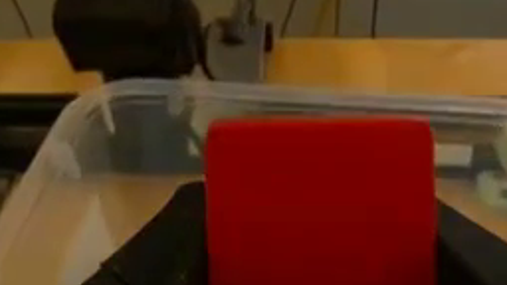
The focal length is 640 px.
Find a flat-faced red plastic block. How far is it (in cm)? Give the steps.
Pixel: (315, 181)
Opposite edges: (206, 232), (434, 232)
Size in the image = 434 − 206 = 228 px
Real size ≈ 3.0 cm
Depth = focal length × real size / size in the image = 640 × 3.0 / 228 = 8.4 cm
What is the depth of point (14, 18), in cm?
215.9
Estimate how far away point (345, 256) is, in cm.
8.4
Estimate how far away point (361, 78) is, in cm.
56.0
